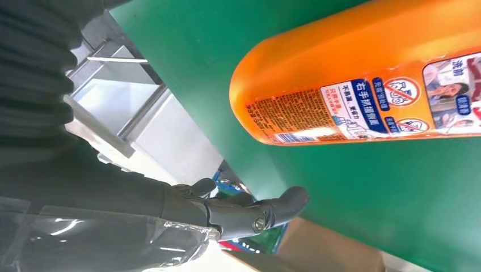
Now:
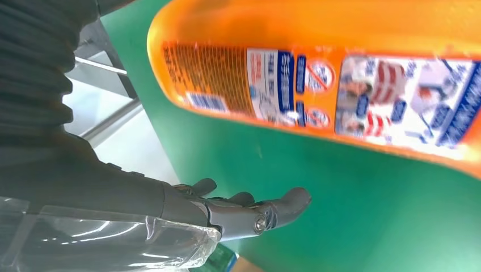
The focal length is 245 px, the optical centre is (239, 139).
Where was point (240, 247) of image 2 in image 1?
hidden
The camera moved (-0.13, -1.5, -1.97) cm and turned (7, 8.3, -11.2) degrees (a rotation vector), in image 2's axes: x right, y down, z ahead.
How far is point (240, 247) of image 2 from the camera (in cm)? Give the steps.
Same point in image 1: hidden, so can't triangulate
Depth by eye ≈ 57.2 cm
